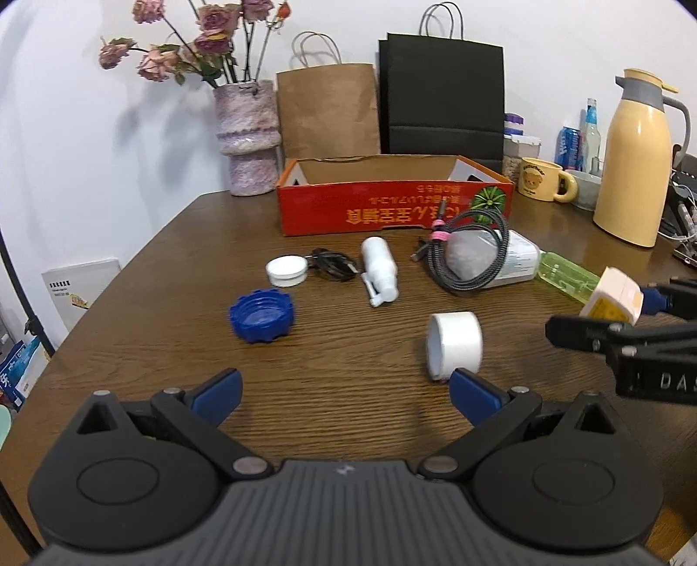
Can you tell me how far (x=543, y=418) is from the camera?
7.9 cm

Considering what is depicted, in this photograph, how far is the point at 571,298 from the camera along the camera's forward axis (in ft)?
0.932

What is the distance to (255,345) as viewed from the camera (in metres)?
0.256

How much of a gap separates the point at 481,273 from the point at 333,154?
471 mm

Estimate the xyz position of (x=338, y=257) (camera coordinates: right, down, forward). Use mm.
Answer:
(-9, -35, 344)

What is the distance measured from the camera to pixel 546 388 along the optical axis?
19.7 cm

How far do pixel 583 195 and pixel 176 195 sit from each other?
3.164 ft

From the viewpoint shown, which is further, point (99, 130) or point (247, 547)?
point (99, 130)

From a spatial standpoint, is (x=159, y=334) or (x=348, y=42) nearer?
(x=159, y=334)

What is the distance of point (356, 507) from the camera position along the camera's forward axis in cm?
4.8

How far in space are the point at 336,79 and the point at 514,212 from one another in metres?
0.440

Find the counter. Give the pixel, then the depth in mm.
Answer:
(174, 270), 380 mm

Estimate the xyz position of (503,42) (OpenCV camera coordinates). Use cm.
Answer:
(38.9, -61.5, 55.5)

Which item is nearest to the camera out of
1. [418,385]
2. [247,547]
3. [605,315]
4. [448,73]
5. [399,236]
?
[247,547]

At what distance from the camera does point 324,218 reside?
0.425 metres

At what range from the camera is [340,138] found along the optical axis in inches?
24.62

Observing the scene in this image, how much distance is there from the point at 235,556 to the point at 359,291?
285 millimetres

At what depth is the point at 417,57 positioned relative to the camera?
508 mm
